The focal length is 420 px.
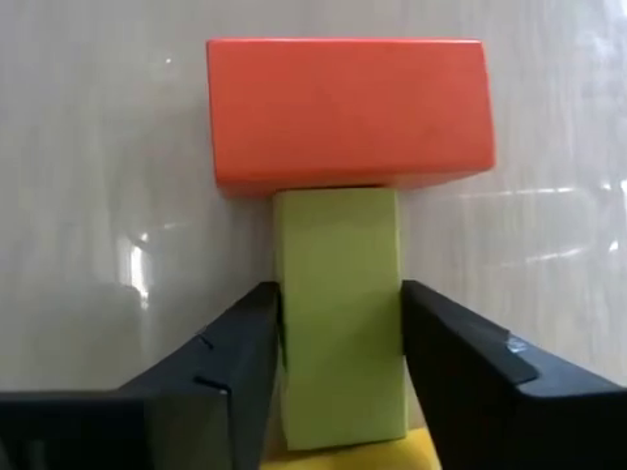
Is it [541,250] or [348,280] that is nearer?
[348,280]

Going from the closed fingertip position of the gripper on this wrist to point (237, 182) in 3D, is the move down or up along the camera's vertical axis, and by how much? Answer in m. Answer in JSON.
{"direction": "up", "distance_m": 0.028}

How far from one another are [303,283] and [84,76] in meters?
0.075

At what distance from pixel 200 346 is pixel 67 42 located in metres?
0.085

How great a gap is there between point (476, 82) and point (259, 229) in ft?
0.201

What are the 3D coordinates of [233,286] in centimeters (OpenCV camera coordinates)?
(-2.1, 1.3, 10.8)

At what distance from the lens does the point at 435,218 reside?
119mm

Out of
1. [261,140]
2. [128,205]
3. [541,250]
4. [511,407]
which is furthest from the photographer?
[541,250]

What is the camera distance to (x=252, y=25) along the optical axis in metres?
0.111

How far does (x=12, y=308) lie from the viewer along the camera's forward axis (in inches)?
3.90

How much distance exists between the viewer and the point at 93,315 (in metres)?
0.102

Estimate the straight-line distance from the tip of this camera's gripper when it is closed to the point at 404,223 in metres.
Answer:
0.027

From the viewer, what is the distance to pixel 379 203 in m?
0.101

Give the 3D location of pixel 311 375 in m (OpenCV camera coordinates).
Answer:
(0.000, 0.032, 0.097)

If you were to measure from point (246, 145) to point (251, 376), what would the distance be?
0.043 metres

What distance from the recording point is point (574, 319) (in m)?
0.126

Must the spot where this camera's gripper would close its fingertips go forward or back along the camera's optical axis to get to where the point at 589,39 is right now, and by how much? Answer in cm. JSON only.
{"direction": "forward", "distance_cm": 2.1}

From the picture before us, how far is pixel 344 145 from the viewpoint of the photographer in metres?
0.087

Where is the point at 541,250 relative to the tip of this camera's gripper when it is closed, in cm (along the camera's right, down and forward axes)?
(5.8, -1.3, 1.5)

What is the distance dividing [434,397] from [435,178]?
4.7cm

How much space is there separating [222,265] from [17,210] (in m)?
0.050

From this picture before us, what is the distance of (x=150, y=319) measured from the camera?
0.343ft

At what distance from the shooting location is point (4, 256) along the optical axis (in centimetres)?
9.9

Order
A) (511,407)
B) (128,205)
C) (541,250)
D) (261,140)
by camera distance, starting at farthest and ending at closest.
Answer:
(541,250), (128,205), (261,140), (511,407)

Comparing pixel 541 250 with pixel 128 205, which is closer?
pixel 128 205

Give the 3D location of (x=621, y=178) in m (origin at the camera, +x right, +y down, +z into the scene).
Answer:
(0.095, -0.018, 0.131)

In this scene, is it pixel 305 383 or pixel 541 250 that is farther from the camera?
pixel 541 250
